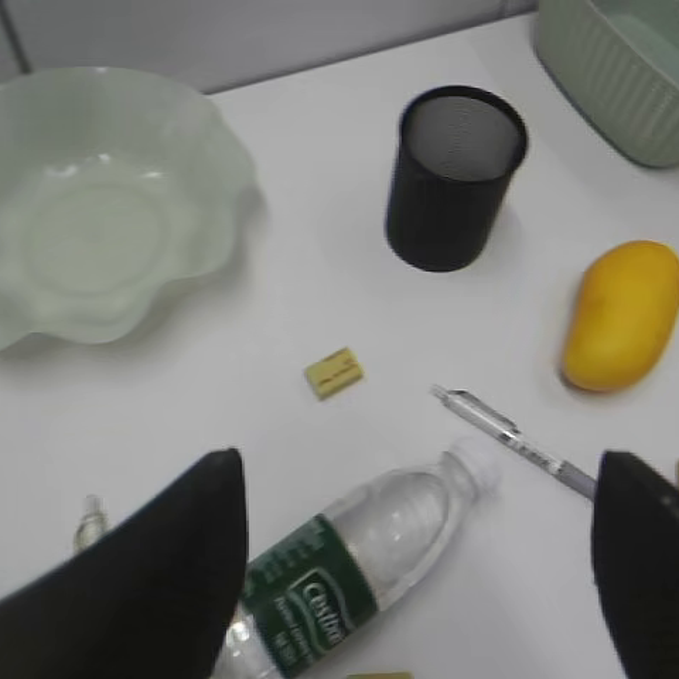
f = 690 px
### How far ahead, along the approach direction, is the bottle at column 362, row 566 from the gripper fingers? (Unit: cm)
17.4 cm

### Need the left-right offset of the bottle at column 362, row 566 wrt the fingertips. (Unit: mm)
left by 23 mm

